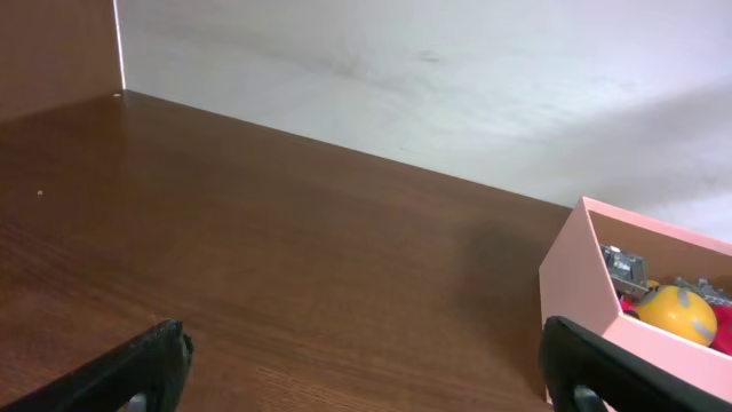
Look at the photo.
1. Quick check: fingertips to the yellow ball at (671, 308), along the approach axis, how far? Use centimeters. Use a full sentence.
Moving straight along its axis, the tool tip reaches the level of the yellow ball at (671, 308) after 16.6 cm.
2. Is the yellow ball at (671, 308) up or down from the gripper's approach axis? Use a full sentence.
To aim directly at the yellow ball at (671, 308), the end effector must shift, in its own frame, down.
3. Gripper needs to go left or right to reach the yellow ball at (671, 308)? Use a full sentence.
For alignment with the yellow ball at (671, 308), the direction of travel is right.
